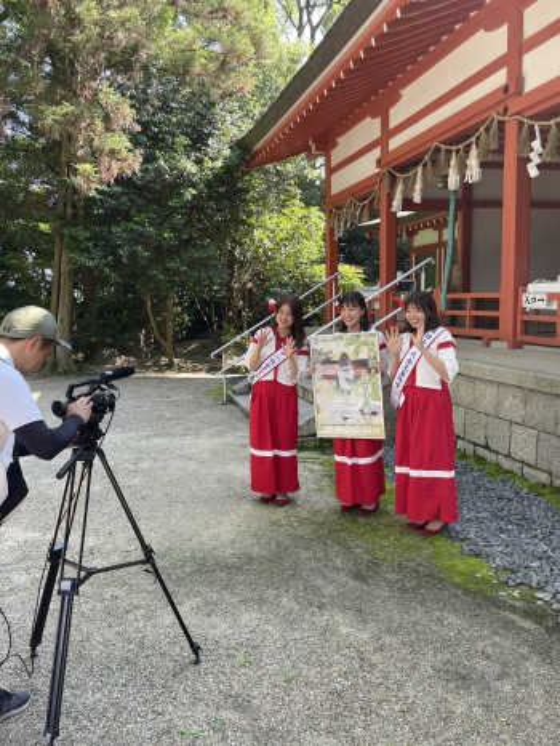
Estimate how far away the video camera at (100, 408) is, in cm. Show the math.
Edges: (133, 367), (79, 444)
Physical size ≈ 34.2 cm
Size in pixels = √((133 - 79)² + (444 - 367)²) = 94 px
Focal length ≈ 590 px
Distance from the camera = focal length × physical size / size in pixels = 590 × 34.2 / 94 = 214.7 cm
